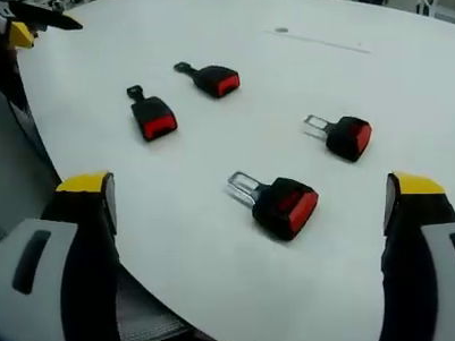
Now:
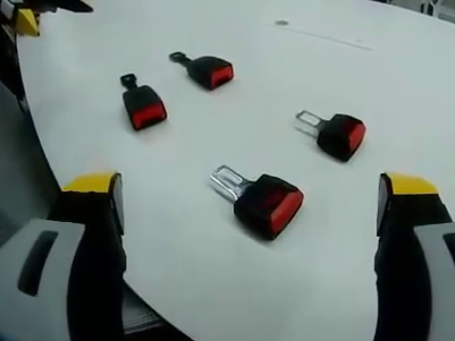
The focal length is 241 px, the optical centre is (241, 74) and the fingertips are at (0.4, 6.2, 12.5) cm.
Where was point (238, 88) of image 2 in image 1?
[245, 96]
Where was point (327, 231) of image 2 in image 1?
[342, 229]
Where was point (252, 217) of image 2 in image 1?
[271, 219]
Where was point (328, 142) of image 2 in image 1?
[337, 144]
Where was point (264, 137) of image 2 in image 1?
[275, 142]
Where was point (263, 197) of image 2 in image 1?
[280, 199]
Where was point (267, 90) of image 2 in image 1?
[273, 96]
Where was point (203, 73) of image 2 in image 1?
[210, 82]
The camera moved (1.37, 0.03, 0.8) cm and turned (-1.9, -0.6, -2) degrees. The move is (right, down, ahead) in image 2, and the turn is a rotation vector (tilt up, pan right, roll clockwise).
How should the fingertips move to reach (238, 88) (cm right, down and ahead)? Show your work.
In image 1: (245, 96)
Lens distortion: small
Without the rotation = (245, 96) rotated by (1.9, 0.6, 2) degrees = (247, 88)
Shift in x = 247 − 238 = 9 px, too small to triangulate
Estimated depth ≈ 38.2 cm
Right of the camera = (x − centre x) × depth ÷ focal length = (238 − 241) × 38.2 ÷ 241 = -0.5 cm
Down from the camera = (y − centre y) × depth ÷ focal length = (88 − 74) × 38.2 ÷ 241 = 2.2 cm
From the fingertips = (right, down, depth) − fingertips = (-0.5, 2.2, 38.2) − (0.4, 6.2, 12.5) = (-0.9, -4.0, 25.7) cm
Would the fingertips close on that exact spot? no
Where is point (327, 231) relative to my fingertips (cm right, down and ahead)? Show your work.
In image 1: (342, 229)
Lens distortion: too large to triangulate
Estimated depth ≈ 17.2 cm
Right of the camera ≈ 7.7 cm
Down from the camera ≈ 14.1 cm
From the fingertips = (right, down, depth) − fingertips = (7.7, 14.1, 17.2) − (0.4, 6.2, 12.5) = (7.3, 7.9, 4.7) cm
Would the fingertips close on that exact spot? no
